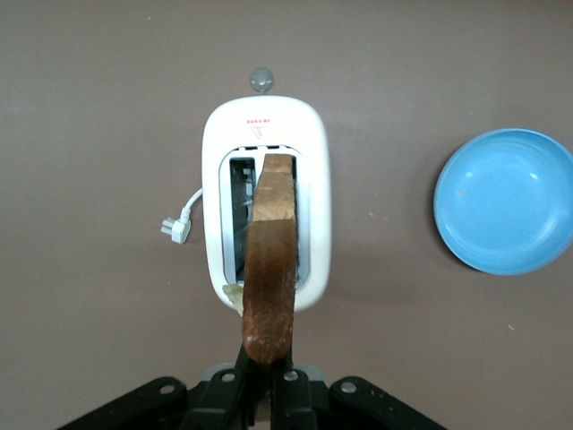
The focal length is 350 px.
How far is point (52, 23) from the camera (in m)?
0.485
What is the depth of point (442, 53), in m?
0.466
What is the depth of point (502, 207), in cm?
48.1
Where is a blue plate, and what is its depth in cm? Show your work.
Pixel: (504, 194)
Endpoints: (503, 129), (503, 274)
Apparent size = 274 − 129 = 145 px
Physical size ≈ 19.8 cm
Depth = focal length × physical size ÷ apparent size = 350 × 19.8 ÷ 145 = 47.8 cm
